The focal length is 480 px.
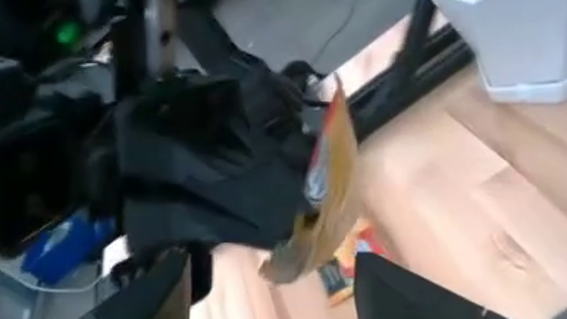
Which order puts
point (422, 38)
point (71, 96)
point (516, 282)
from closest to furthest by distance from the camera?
point (71, 96) → point (516, 282) → point (422, 38)

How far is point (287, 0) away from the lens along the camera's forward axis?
347.3 centimetres

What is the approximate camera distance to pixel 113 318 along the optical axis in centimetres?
6.9

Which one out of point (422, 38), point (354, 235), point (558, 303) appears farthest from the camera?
point (422, 38)

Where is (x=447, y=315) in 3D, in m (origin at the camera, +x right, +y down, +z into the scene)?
(0.025, 0.024, 0.074)

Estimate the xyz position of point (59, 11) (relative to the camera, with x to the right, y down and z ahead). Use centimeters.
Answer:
(-12.1, -8.0, 25.0)

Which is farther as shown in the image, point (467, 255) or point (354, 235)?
point (354, 235)

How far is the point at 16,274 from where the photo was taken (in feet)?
8.85

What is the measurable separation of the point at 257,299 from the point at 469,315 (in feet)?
1.61

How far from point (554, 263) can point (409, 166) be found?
18.8cm

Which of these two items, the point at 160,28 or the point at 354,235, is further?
the point at 354,235

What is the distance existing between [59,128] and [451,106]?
1.594 feet

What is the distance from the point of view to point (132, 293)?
79 mm

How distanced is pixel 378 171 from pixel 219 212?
0.42m

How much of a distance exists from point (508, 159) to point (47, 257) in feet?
8.94

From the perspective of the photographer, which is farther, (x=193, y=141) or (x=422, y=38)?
(x=422, y=38)

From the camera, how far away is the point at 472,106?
55.6 cm

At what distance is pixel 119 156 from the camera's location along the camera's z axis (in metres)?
0.17

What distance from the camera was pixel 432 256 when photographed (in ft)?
1.49

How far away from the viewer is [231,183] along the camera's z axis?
165 millimetres

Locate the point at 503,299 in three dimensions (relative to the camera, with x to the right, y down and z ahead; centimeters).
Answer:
(17.4, 11.2, 39.3)

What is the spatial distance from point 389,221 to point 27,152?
408 mm

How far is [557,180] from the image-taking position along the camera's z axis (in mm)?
439
